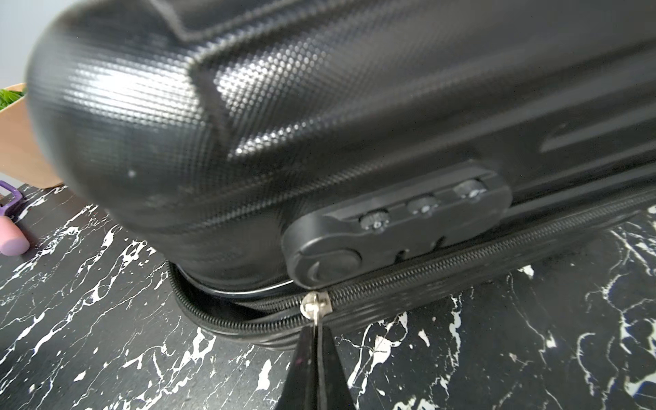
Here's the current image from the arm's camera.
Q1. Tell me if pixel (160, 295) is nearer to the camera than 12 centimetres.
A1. No

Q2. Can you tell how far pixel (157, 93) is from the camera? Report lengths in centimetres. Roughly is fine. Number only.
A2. 5

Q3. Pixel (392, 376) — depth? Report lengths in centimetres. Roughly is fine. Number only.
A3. 17

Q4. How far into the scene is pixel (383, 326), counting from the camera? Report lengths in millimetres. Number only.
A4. 192

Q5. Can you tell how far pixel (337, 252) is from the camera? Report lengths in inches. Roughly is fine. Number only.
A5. 3

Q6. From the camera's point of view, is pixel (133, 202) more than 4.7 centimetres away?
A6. Yes

